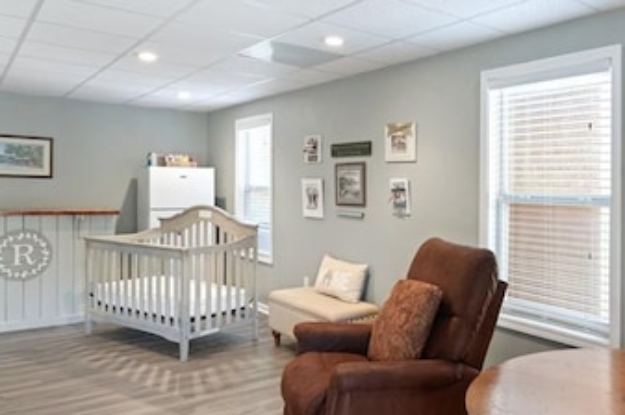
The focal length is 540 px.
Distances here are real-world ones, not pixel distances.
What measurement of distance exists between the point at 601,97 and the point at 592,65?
0.63 ft

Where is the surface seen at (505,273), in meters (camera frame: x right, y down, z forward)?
(1.33, 0.45, 3.49)

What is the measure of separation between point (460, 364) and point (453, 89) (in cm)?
211

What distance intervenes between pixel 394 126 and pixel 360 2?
156 cm

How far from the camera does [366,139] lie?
4.71m

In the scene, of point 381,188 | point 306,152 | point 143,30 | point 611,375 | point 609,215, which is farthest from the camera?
point 306,152

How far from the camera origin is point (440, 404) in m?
2.49

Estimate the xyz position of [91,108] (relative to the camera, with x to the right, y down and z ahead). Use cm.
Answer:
(-257, -121, 714)

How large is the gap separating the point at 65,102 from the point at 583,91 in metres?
6.01

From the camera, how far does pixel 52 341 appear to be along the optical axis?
18.2 feet

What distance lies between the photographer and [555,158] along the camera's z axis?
3.12 m

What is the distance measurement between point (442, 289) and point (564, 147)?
4.10 feet

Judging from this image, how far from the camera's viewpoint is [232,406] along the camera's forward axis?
12.3 ft

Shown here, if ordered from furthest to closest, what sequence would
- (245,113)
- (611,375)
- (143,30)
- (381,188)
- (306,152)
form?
(245,113), (306,152), (381,188), (143,30), (611,375)

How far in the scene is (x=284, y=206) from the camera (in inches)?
234

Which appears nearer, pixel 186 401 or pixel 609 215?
pixel 609 215

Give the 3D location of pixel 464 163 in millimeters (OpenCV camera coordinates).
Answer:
(1103, -315, 3715)

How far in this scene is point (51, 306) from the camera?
6214 mm

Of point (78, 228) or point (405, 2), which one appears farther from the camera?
point (78, 228)

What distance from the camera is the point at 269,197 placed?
6.30 metres

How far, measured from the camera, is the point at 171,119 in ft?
24.6

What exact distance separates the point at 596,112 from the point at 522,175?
643 mm

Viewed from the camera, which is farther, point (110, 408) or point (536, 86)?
point (110, 408)
